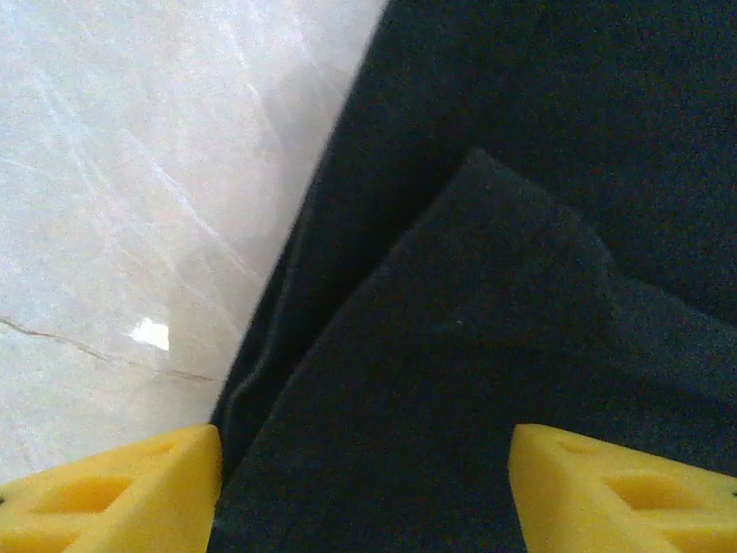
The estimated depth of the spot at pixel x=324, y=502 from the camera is ten centimetres.
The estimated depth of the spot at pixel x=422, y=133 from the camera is nine centimetres.
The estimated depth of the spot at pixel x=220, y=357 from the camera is ten centimetres.
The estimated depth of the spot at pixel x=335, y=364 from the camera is nine centimetres.
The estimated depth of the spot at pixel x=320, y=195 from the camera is nine centimetres.
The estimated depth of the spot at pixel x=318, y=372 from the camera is nine centimetres.
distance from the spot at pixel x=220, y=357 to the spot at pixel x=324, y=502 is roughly four centimetres
